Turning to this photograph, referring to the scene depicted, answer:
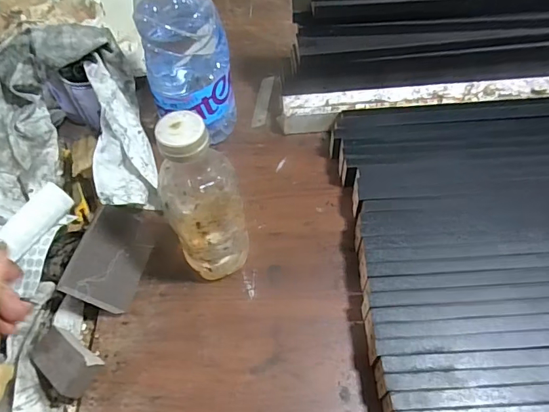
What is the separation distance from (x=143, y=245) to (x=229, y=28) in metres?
0.416

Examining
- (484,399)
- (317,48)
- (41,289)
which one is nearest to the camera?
(484,399)

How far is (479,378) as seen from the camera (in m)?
0.407

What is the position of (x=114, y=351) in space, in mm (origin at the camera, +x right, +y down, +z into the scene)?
(-165, 150, 469)

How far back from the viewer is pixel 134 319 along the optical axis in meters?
0.486

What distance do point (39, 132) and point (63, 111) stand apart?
78mm

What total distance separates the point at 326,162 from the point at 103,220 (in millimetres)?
282

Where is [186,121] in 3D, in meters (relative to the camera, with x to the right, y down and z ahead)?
(-0.069, -0.066, 0.354)

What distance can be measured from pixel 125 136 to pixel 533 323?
472 mm

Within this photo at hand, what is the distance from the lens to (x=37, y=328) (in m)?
0.478

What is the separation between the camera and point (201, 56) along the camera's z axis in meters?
0.513

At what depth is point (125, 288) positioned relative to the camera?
474mm

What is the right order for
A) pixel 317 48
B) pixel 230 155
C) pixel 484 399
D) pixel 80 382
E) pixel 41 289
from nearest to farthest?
pixel 484 399
pixel 80 382
pixel 41 289
pixel 317 48
pixel 230 155

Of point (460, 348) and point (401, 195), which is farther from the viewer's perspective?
point (401, 195)

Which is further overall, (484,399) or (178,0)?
(178,0)

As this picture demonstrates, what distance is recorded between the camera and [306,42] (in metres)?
0.546

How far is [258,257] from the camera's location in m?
0.524

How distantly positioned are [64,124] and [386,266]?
1.634 feet

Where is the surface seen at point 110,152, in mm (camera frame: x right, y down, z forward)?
(-196, -64, 544)

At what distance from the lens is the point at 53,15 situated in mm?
628

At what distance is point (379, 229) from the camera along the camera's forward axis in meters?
0.494

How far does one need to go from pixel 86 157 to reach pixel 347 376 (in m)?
0.395
